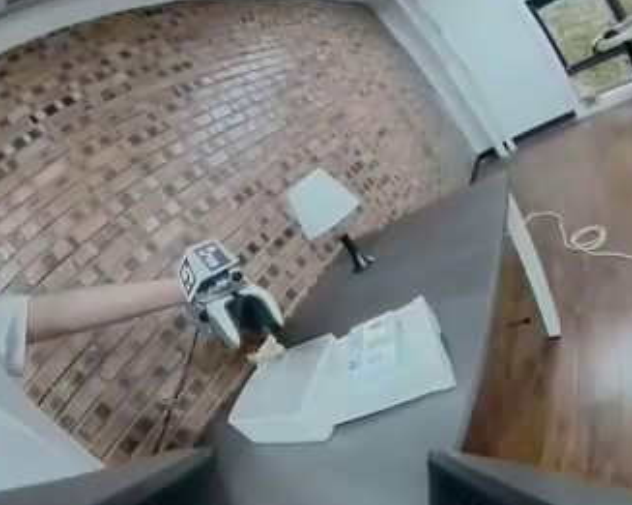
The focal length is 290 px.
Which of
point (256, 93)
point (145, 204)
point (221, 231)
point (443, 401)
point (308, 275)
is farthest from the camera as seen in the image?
point (256, 93)

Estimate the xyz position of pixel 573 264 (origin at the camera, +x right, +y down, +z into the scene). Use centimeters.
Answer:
(133.8, 0.0, 124.2)

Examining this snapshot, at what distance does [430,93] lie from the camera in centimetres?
308.3

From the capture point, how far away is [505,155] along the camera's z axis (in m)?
3.025

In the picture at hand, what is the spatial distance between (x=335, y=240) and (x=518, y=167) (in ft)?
7.656

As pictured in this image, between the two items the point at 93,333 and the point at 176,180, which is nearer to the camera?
the point at 93,333

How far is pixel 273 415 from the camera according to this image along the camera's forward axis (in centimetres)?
46.5

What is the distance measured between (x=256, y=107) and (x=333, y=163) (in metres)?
0.491

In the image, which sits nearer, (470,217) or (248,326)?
(248,326)

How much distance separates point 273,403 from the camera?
49.9 centimetres

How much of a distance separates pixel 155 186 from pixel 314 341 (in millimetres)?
804

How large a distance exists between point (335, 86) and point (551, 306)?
1.798m

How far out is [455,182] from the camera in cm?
265.2

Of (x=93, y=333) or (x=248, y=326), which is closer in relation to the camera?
(x=248, y=326)

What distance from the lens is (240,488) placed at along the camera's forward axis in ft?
1.498

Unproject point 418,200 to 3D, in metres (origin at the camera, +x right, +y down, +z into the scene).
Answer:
(0.732, -0.391, 2.070)

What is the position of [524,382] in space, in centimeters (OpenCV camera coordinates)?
(85.8, 49.0, 95.1)

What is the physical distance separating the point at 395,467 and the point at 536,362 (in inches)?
42.17

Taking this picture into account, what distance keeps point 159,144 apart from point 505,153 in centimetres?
347.2

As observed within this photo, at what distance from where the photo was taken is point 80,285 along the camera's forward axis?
73.0 centimetres

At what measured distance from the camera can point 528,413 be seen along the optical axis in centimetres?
83.4

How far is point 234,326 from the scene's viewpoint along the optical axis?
17.04 inches

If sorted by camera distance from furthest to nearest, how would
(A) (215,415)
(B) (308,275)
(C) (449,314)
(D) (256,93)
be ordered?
(D) (256,93) → (B) (308,275) → (A) (215,415) → (C) (449,314)
